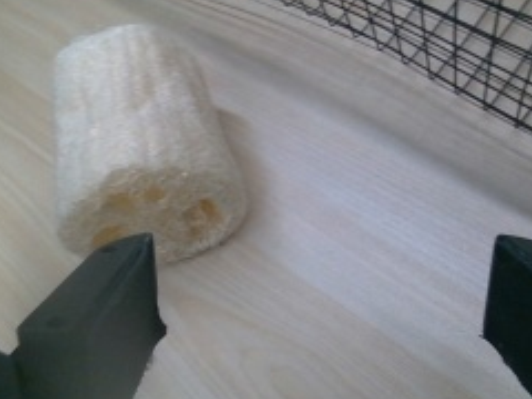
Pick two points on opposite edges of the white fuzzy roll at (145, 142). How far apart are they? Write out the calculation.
True size ≈ 5.7 cm
Edges: (58, 142), (224, 142)
Apparent size = 224 - 58 = 166 px
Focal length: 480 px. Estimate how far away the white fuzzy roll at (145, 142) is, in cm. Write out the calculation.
Depth = focal length × true size / apparent size = 480 × 5.7 / 166 = 16.5 cm
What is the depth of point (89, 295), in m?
0.076
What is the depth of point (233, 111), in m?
0.221
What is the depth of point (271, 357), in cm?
18.0
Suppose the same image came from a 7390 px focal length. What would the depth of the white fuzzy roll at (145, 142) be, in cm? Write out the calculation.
Depth = focal length × true size / apparent size = 7390 × 5.7 / 166 = 253.8 cm
